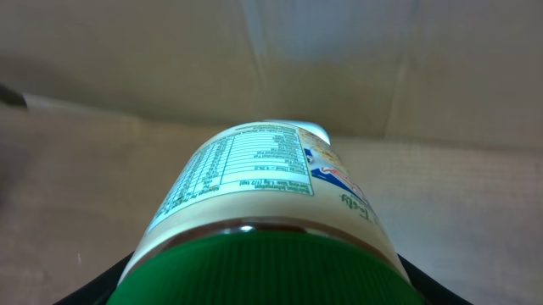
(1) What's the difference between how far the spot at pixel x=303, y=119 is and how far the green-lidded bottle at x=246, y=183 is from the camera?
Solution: Around 0.294 m deeper.
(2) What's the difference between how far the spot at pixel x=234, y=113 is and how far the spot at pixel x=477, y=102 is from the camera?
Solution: Around 0.122 m deeper.
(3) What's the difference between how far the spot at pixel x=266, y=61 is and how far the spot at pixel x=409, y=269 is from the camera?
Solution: Around 0.225 m deeper.
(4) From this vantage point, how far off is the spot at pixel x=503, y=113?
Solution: Roughly 0.277 m from the viewpoint.
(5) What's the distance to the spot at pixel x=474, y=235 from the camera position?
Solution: The depth is 0.281 m.
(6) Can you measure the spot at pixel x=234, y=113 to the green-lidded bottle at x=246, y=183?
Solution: Close to 0.330 m.
